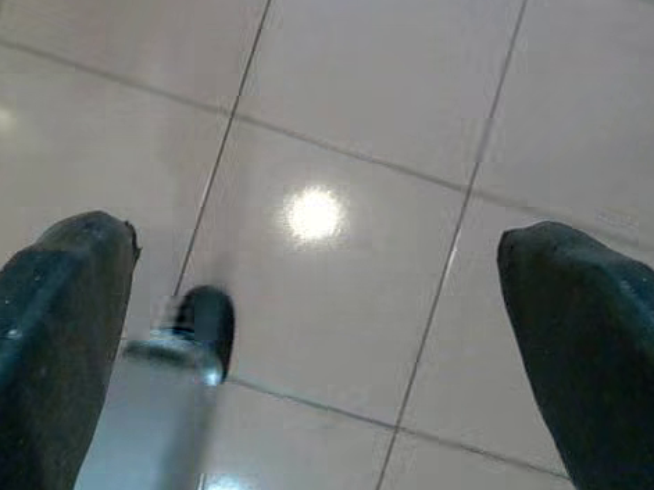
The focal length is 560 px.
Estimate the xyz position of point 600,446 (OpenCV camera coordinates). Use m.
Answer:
(0.035, 0.026, 0.076)

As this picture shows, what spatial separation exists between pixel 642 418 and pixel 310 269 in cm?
59.1

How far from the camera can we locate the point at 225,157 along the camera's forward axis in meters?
0.638

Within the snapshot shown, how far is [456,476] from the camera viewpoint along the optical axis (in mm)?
692

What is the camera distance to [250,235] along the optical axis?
0.644 m

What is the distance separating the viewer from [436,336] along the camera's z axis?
68.0 cm

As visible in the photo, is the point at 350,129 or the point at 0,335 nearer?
the point at 0,335

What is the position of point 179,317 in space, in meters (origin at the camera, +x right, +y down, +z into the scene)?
(-0.167, 0.082, 0.629)

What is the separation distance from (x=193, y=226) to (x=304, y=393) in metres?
0.231

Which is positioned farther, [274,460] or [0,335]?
[274,460]

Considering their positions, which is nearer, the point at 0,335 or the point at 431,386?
the point at 0,335

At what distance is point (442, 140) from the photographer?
26.69 inches

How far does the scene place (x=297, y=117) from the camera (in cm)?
65.0

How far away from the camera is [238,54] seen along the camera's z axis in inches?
25.15

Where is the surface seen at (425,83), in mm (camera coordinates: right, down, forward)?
(117, -192, 674)

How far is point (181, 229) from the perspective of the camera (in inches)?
24.84

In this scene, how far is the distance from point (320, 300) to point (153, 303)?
0.190m

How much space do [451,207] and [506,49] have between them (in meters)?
0.204

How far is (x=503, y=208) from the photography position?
0.690 metres

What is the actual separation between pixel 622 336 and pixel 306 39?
0.635 m
